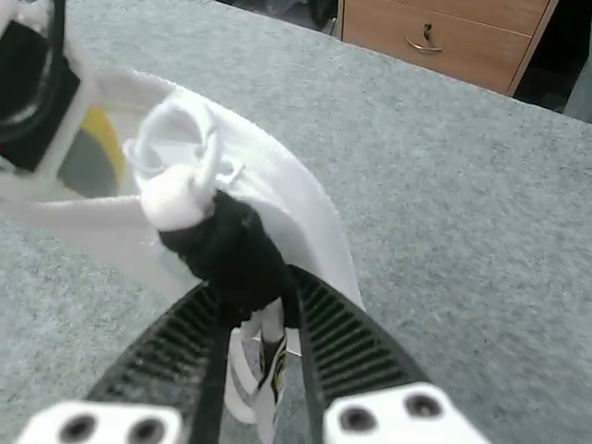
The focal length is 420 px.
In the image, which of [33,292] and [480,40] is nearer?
[33,292]

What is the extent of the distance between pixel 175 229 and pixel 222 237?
12mm

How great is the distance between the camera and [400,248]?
1.063 feet

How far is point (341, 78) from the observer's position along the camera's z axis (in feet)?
1.454

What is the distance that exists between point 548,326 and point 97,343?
310mm

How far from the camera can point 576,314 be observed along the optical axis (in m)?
0.289

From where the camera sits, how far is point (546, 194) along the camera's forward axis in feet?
1.142

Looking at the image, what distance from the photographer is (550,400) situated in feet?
0.846

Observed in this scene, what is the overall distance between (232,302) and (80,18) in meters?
0.560

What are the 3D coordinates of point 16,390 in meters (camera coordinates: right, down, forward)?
(-0.181, 0.114, 0.275)

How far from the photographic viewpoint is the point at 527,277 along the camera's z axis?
12.04 inches

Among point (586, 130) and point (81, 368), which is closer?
point (81, 368)

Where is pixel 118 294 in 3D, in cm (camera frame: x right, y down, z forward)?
(-12.8, 5.8, 31.3)

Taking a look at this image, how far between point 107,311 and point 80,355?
3.4 centimetres

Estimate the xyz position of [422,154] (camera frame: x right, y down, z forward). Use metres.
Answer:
(0.119, -0.057, 0.379)

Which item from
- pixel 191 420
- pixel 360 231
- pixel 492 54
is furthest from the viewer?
pixel 492 54

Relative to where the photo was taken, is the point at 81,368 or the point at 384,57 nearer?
the point at 81,368

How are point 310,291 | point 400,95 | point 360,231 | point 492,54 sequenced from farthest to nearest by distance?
1. point 492,54
2. point 400,95
3. point 360,231
4. point 310,291

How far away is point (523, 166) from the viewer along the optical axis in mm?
365

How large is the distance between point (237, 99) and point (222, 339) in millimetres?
362

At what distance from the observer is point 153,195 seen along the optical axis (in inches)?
3.80

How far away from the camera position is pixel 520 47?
885 mm

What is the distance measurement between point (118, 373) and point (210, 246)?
34 mm
